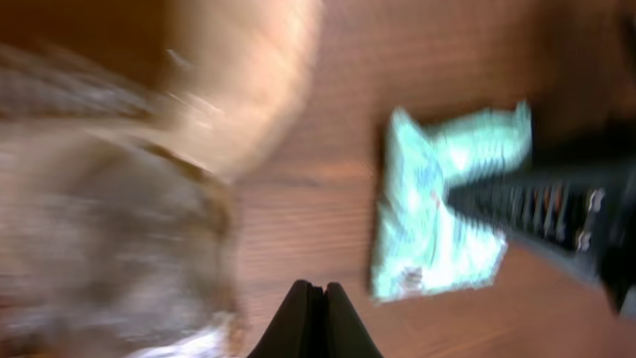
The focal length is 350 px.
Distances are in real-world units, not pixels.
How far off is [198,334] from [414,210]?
12.3 centimetres

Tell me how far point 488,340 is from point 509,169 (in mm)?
203

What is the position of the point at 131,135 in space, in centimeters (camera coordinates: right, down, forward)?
(-5.9, -1.4, 11.0)

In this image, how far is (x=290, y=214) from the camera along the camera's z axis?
0.627 ft

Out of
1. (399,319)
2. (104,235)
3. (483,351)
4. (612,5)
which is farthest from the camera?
(483,351)

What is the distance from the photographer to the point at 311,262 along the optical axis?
20.9 cm

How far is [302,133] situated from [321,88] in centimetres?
2.4

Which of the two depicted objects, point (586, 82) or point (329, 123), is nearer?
point (329, 123)

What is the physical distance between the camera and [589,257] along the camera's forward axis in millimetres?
150

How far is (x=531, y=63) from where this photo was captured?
193 millimetres

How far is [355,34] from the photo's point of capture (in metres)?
0.160

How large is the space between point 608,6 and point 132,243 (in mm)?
267

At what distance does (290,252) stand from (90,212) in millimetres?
108

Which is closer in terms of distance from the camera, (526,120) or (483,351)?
(526,120)

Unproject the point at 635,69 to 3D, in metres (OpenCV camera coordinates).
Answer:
(0.198, -0.068, 0.215)

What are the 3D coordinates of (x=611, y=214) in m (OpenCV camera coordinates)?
(0.117, 0.014, 0.138)

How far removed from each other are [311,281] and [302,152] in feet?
0.280

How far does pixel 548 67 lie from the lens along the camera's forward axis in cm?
19.7

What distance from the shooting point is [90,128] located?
102 mm

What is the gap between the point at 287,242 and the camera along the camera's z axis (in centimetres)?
19.9

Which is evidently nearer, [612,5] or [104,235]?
[104,235]

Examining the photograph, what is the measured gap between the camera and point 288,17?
0.375 ft

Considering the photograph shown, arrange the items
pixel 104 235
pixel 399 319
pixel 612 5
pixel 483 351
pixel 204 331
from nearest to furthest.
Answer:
pixel 104 235, pixel 204 331, pixel 612 5, pixel 399 319, pixel 483 351
